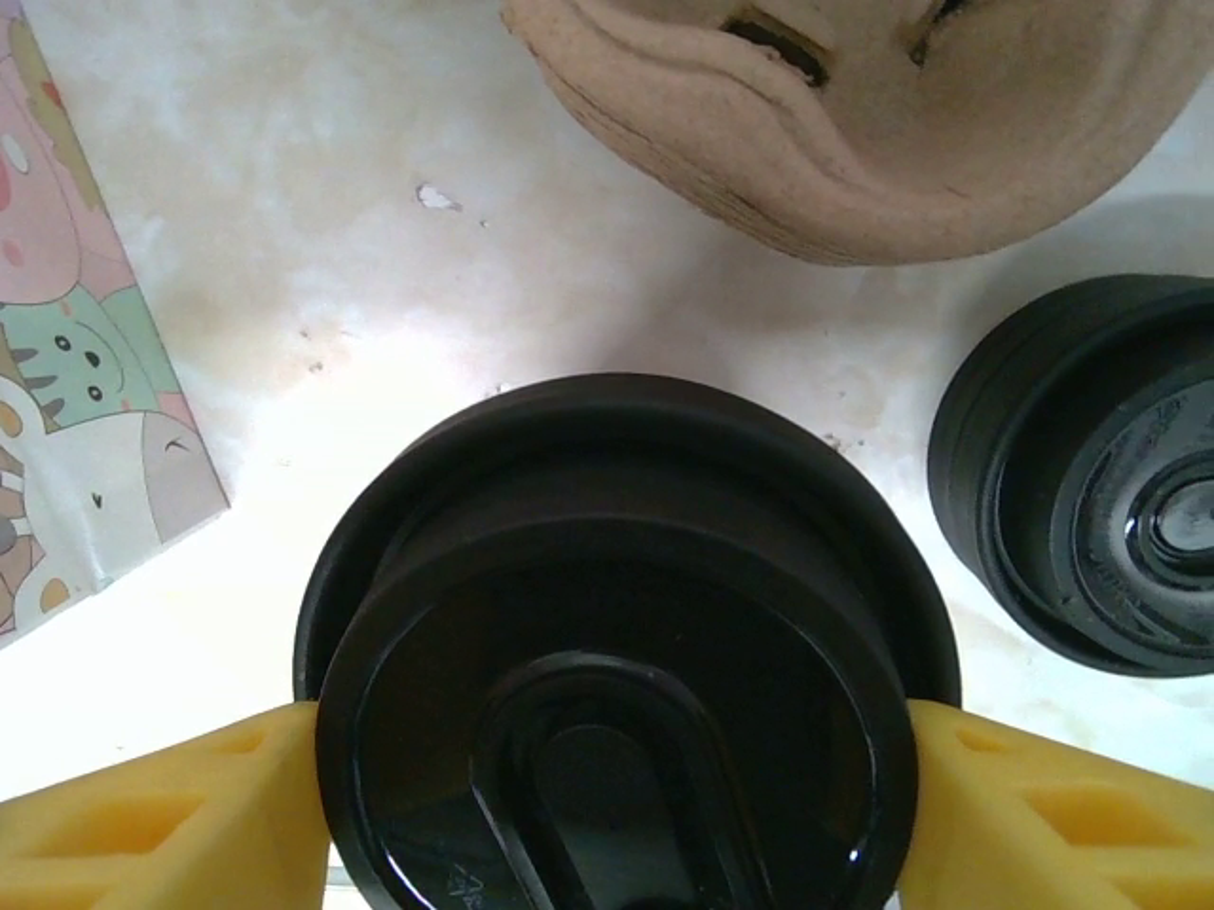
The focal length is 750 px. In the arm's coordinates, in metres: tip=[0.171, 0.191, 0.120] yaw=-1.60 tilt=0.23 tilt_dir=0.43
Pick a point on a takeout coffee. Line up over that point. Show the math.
Takeout coffee: at (607, 664)
Where the gripper would land: (612, 744)
Error right in the picture ≈ 0.001 m
Error up in the picture ≈ 0.017 m
Picture right, in the arm's axes = (cos(yaw), sin(yaw)) = (cos(-1.60), sin(-1.60)) = (-0.029, -1.000)
Picture up, in the arm's axes = (-sin(yaw), cos(yaw)) = (1.000, -0.029)
Move = error right · picture right + error up · picture up = 0.001 · (-0.029, -1.000) + 0.017 · (1.000, -0.029) = (0.017, -0.001) m
New position = tip + move = (0.171, 0.191) + (0.017, -0.001) = (0.188, 0.190) m
Length of the move = √(0.017² + (-0.001)²) = 0.017 m
Lined up to begin with (within 0.02 m)? 0.017 < 0.02, so yes
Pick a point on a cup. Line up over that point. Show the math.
Cup: at (1103, 503)
Where the gripper would land: (612, 744)
Error right in the picture ≈ 0.093 m
Error up in the picture ≈ 0.013 m
Picture right, in the arm's axes = (cos(yaw), sin(yaw)) = (cos(-1.60), sin(-1.60)) = (-0.029, -1.000)
Picture up, in the arm's axes = (-sin(yaw), cos(yaw)) = (1.000, -0.029)
Move = error right · picture right + error up · picture up = 0.093 · (-0.029, -1.000) + 0.013 · (1.000, -0.029) = (0.010, -0.093) m
New position = tip + move = (0.171, 0.191) + (0.010, -0.093) = (0.181, 0.098) m
Length of the move = √(0.010² + (-0.093)²) = 0.094 m
Lined up to begin with (within 0.02 m)? 0.094 ≥ 0.02, so no
